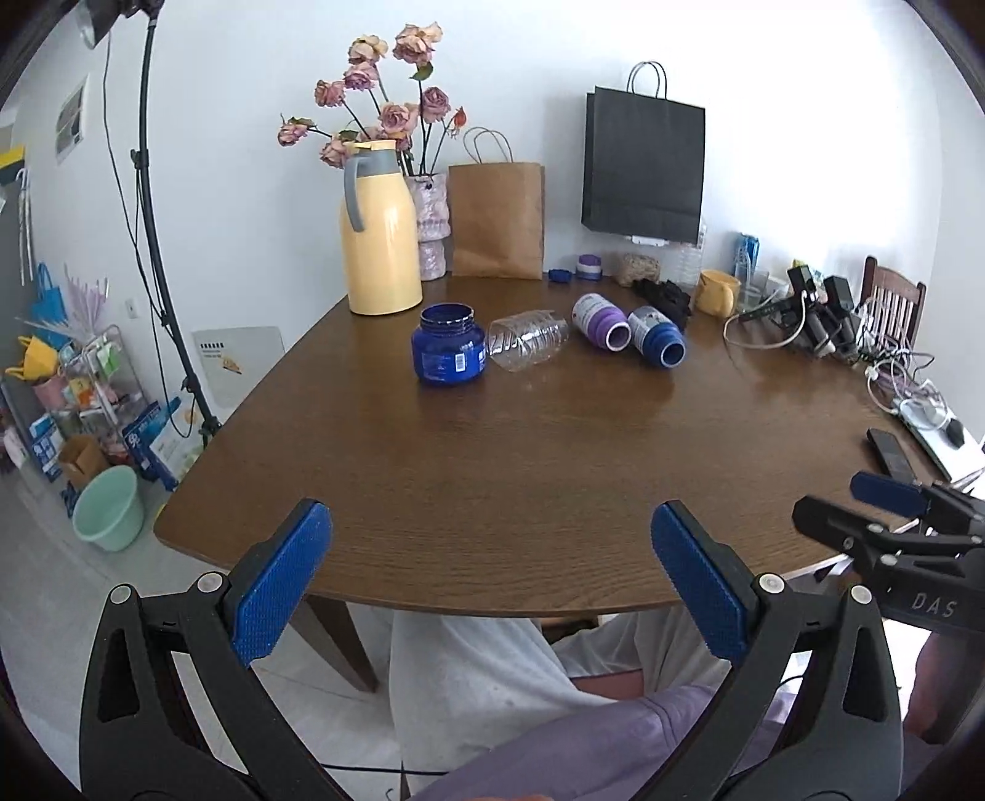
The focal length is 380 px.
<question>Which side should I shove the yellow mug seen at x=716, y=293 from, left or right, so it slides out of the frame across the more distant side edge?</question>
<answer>Right.</answer>
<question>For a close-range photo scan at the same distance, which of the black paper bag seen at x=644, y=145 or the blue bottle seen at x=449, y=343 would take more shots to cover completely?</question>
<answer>The black paper bag.</answer>
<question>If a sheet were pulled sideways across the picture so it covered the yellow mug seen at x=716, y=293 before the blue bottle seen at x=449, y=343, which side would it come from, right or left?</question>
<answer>Right.</answer>
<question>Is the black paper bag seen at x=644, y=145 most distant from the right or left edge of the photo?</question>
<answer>Left.</answer>
